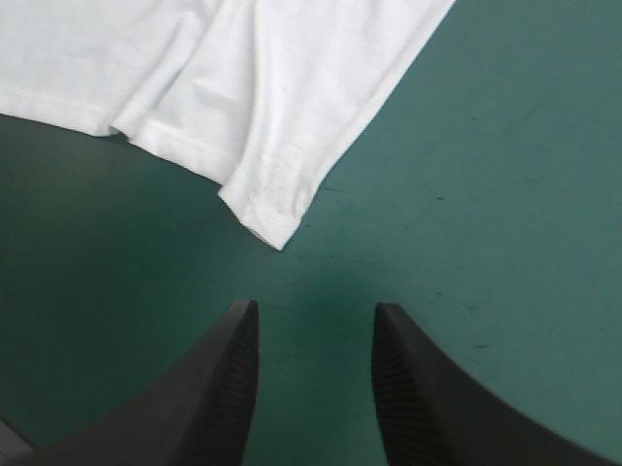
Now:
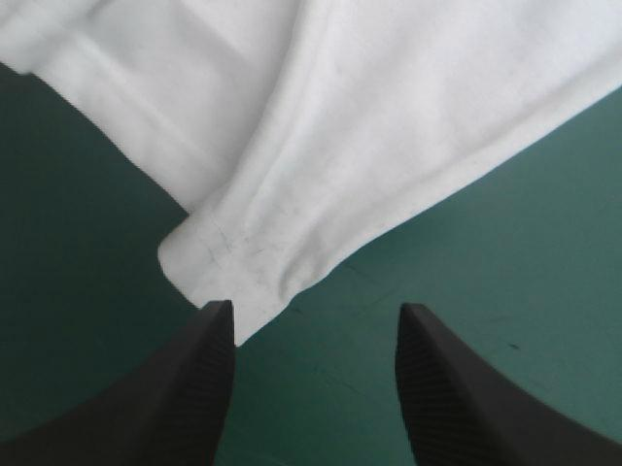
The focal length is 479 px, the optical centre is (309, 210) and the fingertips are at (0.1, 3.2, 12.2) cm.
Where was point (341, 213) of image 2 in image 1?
[311, 159]
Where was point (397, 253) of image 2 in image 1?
[350, 170]
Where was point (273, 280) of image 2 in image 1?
[287, 208]
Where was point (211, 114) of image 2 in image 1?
[226, 134]
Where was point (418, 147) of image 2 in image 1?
[337, 111]
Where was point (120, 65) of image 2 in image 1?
[174, 127]
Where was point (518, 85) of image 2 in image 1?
[375, 65]
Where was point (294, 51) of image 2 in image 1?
[258, 89]
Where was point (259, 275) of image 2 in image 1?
[277, 206]
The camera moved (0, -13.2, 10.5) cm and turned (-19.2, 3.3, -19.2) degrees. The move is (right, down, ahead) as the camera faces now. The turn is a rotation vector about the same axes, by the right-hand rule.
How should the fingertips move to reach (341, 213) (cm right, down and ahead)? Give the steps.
Match in image 1: (311, 159)
Lens distortion: small
With the camera's turn undone = (311, 159) rotated by (19.2, -3.3, 19.2) degrees = (329, -14)
Shift in y = -14 - 213 = -227 px
Pixels from centre = -14 - 210 = -224 px
Depth = (focal length * move down - pixels from centre * move ahead) / shift = (479 * (-13.2) - (-224) * 10.5) / (-227) = (-6322.8 - (-2352)) / (-227) = -3970.8 / (-227) = 17.5 cm
Right of the camera = (x - centre x) * depth / focal length = (341 - 309) * 17.5 / 479 = 1.2 cm
Down from the camera = (y - centre y) * depth / focal length = (213 - 210) * 17.5 / 479 = 0.1 cm
Offset = (right, down, depth) - fingertips = (1.2, 0.1, 17.5) - (0.1, 3.2, 12.2) = (1.1, -3.1, 5.3) cm
If I closed now, would that point be between the fingertips? no
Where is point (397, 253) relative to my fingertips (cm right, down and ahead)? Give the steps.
Match in image 1: (350, 170)
Lens distortion: small
With the camera's turn undone = (350, 170) rotated by (19.2, -3.3, 19.2) degrees = (365, 14)
Shift in y = 14 - 253 = -239 px
Pixels from centre = 14 - 210 = -196 px
Depth = (focal length * move down - pixels from centre * move ahead) / shift = (479 * (-13.2) - (-196) * 10.5) / (-239) = (-6322.8 - (-2058)) / (-239) = -4264.8 / (-239) = 17.8 cm
Right of the camera = (x - centre x) * depth / focal length = (397 - 309) * 17.8 / 479 = 3.3 cm
Down from the camera = (y - centre y) * depth / focal length = (253 - 210) * 17.8 / 479 = 1.6 cm
Offset = (right, down, depth) - fingertips = (3.3, 1.6, 17.8) - (0.1, 3.2, 12.2) = (3.2, -1.6, 5.6) cm
If I closed now, would that point be between the fingertips? no
